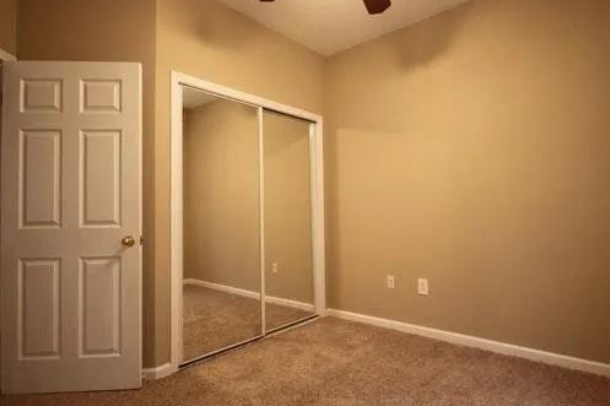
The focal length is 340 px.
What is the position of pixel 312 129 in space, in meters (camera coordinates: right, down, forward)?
(0.09, -0.77, 3.53)

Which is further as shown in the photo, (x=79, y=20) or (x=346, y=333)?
(x=346, y=333)

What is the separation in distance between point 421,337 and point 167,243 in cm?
213

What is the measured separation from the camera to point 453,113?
8.74 feet

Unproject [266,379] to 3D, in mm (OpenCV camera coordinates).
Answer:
(-234, 1131, 2229)

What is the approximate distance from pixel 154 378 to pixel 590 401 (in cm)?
258

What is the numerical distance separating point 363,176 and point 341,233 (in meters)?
0.63

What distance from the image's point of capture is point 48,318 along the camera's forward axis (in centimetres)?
218

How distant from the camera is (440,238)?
2.75m

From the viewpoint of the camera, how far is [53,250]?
2.18 m

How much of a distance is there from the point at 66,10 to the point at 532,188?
11.0 feet

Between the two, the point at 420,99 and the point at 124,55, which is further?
the point at 420,99

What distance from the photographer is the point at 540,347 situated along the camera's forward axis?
2.26 meters

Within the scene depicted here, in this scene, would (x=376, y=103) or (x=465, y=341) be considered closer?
(x=465, y=341)

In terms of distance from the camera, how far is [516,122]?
7.73ft

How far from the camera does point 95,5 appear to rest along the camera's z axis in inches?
92.5

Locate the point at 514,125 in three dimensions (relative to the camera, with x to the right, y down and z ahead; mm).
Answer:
(1534, -564, 2362)

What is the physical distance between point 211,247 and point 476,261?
252 centimetres

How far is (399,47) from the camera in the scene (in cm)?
301

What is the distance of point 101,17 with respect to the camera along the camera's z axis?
2353 millimetres

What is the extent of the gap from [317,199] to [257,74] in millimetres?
1311
